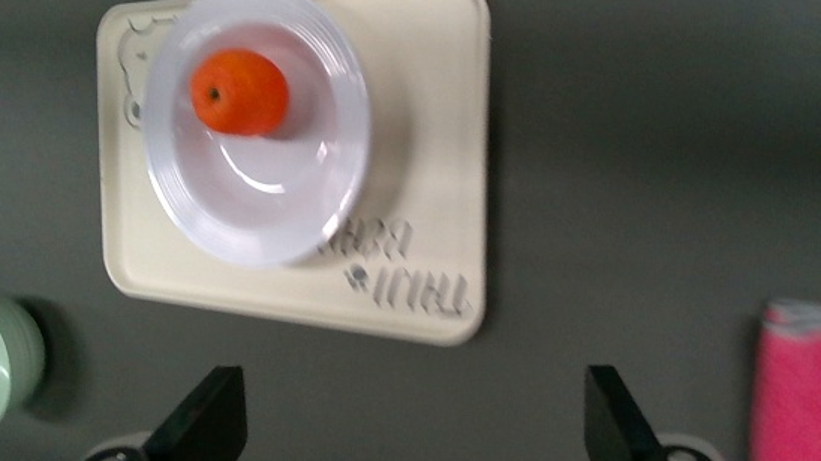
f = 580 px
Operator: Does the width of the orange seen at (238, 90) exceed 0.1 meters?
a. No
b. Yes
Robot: a
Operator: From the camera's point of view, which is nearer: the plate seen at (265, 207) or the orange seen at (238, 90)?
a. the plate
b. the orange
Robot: b
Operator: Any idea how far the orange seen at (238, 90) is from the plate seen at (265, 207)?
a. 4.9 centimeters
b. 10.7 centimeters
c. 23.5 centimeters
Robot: b
